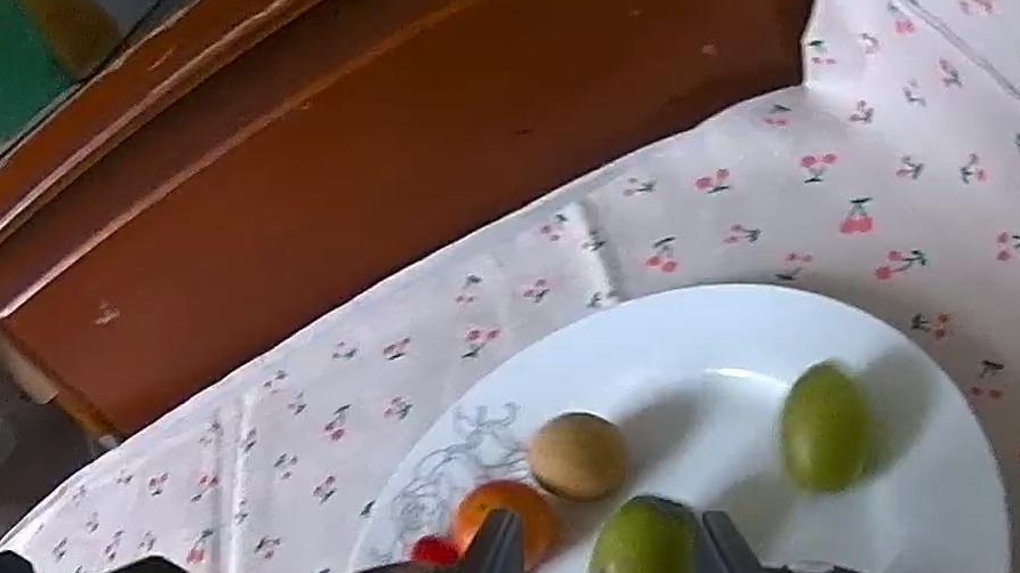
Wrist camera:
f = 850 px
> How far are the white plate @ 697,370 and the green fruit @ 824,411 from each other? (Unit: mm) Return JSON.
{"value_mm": 62}
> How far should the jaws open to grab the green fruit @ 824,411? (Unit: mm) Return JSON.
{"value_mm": 25}
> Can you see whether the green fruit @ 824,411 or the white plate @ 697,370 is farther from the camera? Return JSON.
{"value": "white plate"}
